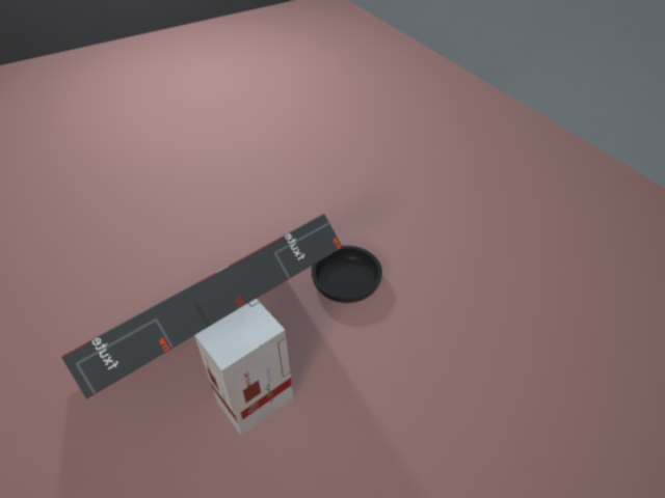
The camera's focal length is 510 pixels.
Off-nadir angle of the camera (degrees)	45
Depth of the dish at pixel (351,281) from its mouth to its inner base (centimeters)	1.0
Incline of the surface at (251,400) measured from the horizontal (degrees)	90
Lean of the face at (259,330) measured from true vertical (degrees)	90
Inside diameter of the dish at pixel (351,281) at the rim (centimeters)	5.5
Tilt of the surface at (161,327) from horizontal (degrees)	41
